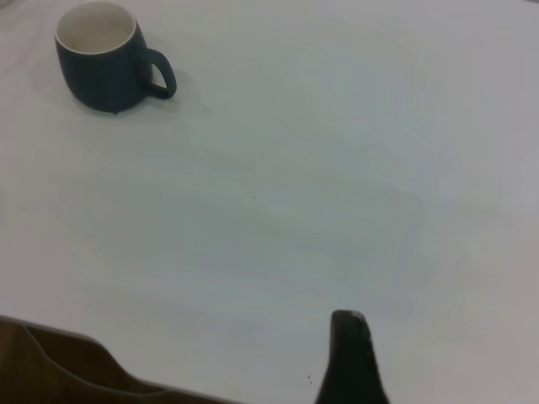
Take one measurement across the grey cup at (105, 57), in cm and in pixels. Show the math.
Actual size ≈ 9.1 cm
Opposite edges: (62, 70), (146, 45)
Apparent size = sqrt((146 - 62)^2 + (70 - 45)^2) = 88 px
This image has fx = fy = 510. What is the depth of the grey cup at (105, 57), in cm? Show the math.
Depth = focal length * actual size / apparent size = 510 * 9.1 / 88 = 52.7 cm
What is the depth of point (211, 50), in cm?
63.1
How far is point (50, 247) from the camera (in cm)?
49.8
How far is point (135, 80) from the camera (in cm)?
54.6
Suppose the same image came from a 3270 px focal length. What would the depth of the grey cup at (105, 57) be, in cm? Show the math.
Depth = focal length * actual size / apparent size = 3270 * 9.1 / 88 = 338.1 cm
